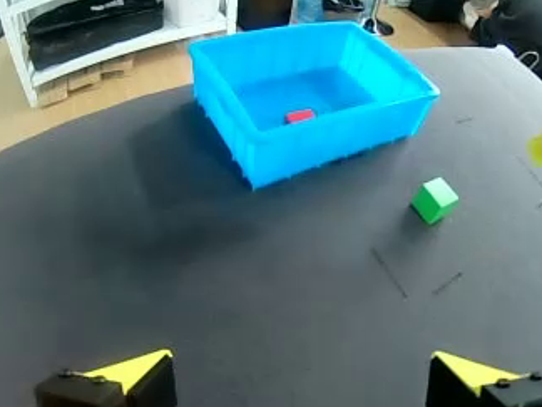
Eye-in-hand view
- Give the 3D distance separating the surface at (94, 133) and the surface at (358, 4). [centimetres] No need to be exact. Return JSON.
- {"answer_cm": 202}
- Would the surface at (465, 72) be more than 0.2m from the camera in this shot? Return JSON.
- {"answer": true}
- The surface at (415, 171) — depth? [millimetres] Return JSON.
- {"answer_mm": 361}
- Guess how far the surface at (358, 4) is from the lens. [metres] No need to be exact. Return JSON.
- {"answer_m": 1.87}
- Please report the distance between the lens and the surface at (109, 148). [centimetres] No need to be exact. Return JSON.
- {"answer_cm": 35}
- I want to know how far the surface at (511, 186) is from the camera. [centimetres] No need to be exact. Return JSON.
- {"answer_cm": 37}
